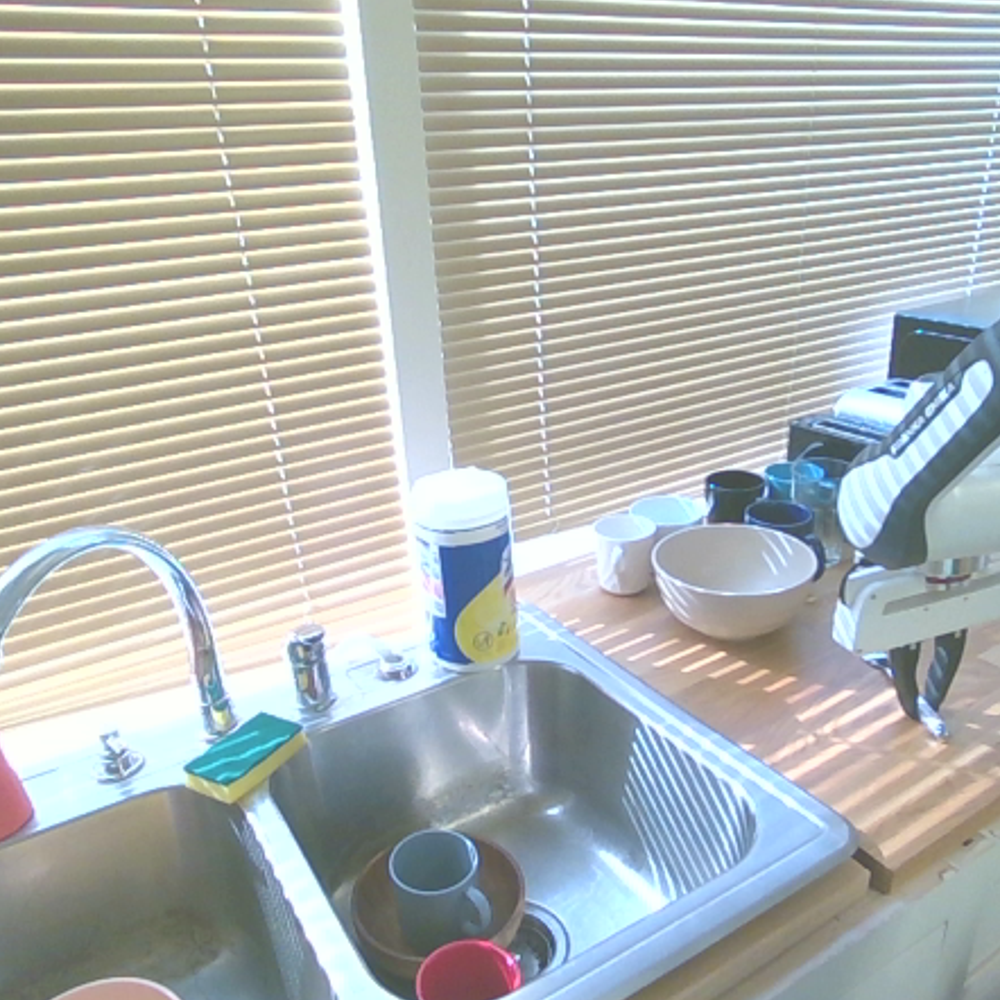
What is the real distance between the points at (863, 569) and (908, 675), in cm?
13.7
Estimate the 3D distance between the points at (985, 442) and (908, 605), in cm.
28.7
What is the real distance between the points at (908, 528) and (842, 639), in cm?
20.0
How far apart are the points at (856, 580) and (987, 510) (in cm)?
16.3
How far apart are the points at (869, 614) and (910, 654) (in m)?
0.083
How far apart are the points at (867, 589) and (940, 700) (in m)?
0.188
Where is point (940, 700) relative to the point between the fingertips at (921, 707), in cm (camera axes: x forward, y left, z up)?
-0.3, -1.7, 0.7
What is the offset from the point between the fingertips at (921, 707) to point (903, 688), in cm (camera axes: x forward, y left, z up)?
-2.7, 3.0, 2.3
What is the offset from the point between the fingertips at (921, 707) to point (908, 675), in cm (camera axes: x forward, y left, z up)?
-3.7, 3.0, 3.8
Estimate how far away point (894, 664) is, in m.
0.872
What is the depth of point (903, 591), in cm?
81.4
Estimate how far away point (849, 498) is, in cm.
69.9
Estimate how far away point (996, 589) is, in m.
0.845
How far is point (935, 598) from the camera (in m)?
0.831
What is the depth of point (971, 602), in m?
0.843
